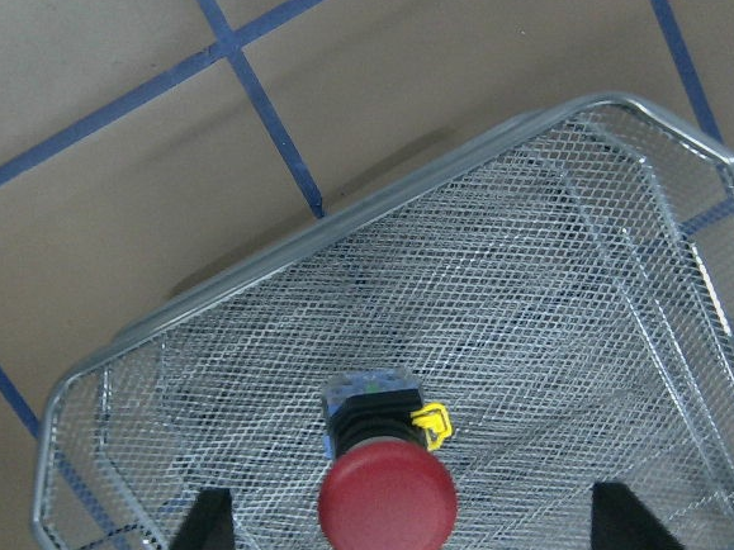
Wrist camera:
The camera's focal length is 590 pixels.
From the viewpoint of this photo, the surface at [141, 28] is 14 in away.
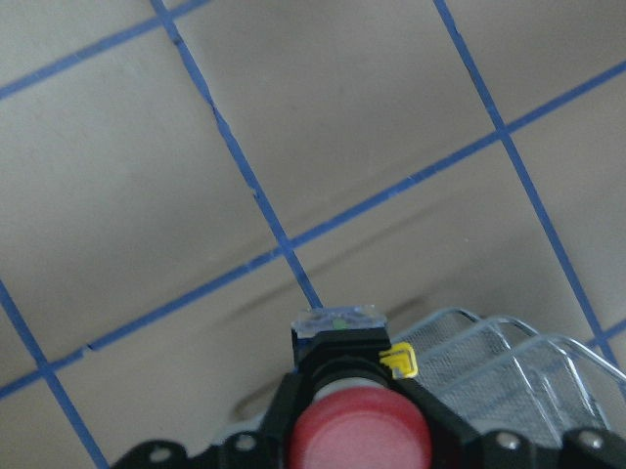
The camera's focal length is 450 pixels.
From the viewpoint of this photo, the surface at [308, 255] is 17 in away.
